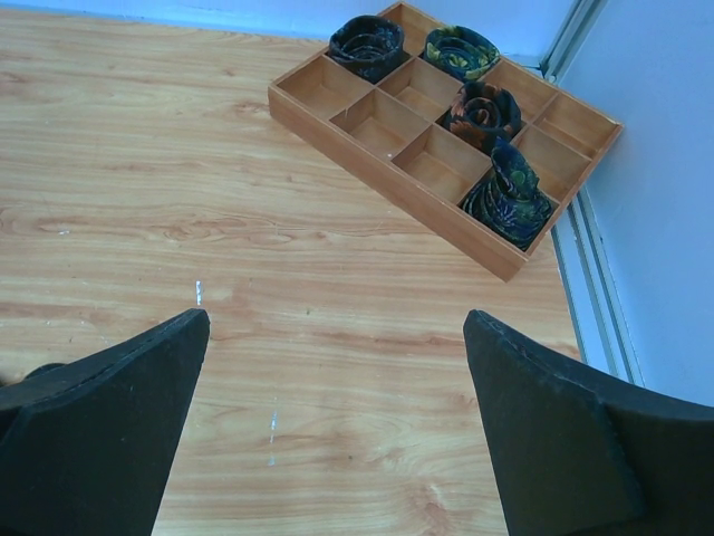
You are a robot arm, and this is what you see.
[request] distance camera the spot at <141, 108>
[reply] Approx. 52.8 centimeters
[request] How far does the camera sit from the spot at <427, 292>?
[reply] Approx. 44.5 centimeters
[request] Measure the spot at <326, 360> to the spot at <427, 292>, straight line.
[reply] Approx. 12.6 centimeters
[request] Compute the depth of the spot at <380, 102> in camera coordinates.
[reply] Approx. 52.5 centimeters
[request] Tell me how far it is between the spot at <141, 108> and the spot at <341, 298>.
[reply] Approx. 34.9 centimeters
